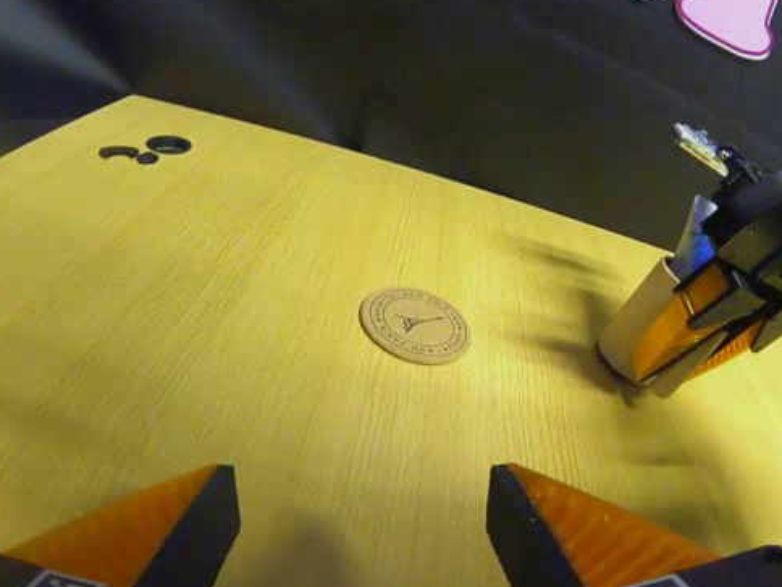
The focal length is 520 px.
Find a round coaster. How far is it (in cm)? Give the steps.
Pixel: (411, 322)
Opposite edges: (363, 305), (466, 346)
Size in pixels = √((466 - 363)² + (346 - 305)²) = 111 px
Real size ≈ 8.7 cm
Distance = focal length × real size / size in pixels = 520 × 8.7 / 111 = 40.8 cm
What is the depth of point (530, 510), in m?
0.116
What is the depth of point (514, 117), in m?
0.590
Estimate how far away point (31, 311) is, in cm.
28.0
